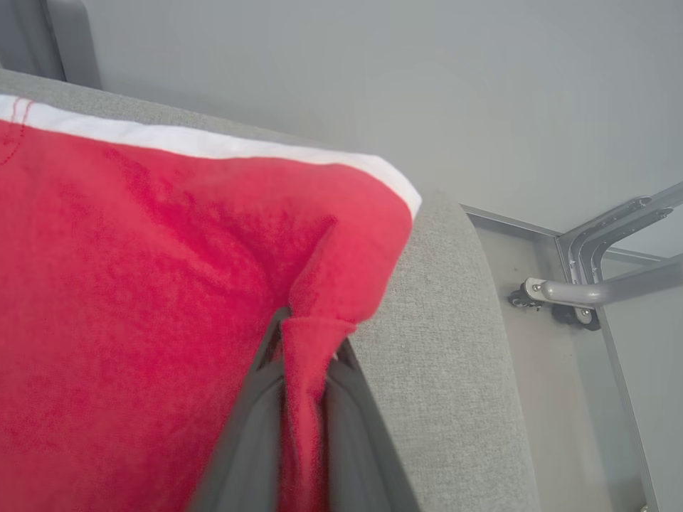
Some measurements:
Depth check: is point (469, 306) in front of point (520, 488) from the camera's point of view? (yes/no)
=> no
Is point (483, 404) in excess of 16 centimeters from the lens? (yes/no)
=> yes
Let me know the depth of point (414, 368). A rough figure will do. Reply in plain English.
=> Point (414, 368) is at a depth of 20 centimeters.
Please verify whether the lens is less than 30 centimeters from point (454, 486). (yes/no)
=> yes
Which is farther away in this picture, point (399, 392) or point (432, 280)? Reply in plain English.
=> Between point (399, 392) and point (432, 280), the object deeper in the scene is point (432, 280).
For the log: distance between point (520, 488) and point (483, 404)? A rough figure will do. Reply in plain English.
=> In the real scene, point (520, 488) and point (483, 404) are separated by 5 centimeters, point to point.
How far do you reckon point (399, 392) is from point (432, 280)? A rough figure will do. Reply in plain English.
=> In the real scene, point (399, 392) and point (432, 280) are separated by 8 centimeters, point to point.
